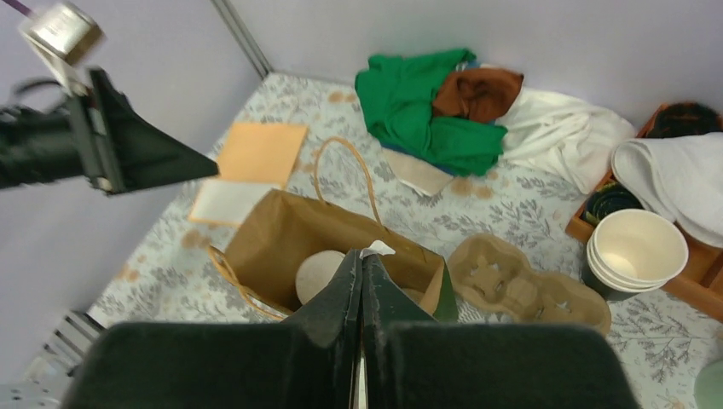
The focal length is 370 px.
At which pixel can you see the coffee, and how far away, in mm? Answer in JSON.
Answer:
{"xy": [319, 275], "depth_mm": 507}

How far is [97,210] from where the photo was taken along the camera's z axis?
0.75 metres

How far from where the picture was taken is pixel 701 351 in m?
0.46

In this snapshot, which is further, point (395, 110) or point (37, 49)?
point (395, 110)

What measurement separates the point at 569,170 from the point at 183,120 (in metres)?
0.81

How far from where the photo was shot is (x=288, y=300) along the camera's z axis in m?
0.51

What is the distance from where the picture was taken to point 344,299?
9.1cm

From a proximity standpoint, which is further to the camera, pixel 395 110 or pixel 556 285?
pixel 395 110

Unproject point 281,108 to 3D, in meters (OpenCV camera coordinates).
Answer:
(-0.204, -0.245, 0.901)

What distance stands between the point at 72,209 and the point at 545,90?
36.14 inches

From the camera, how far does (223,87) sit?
92.4cm

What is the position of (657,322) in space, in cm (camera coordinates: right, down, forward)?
(39.3, 15.3, 48.9)

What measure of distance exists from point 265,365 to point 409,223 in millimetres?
634

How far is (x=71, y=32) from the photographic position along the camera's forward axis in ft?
0.95

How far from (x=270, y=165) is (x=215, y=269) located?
0.25 metres

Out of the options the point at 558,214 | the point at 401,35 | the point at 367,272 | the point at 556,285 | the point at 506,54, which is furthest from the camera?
the point at 401,35

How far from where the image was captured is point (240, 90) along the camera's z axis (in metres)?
0.97

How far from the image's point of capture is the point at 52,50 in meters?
0.28
